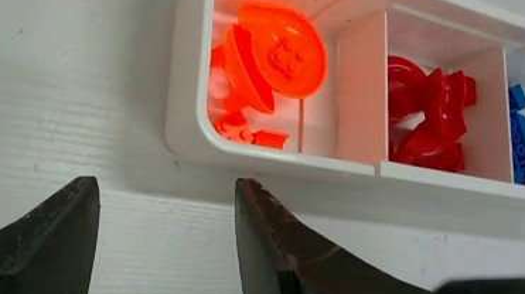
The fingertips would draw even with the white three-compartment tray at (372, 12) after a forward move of 5.6 inches.
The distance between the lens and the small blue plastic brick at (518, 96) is 13.9 inches.
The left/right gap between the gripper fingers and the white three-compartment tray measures 3.8 inches to the right.
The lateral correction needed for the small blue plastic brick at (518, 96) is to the right.
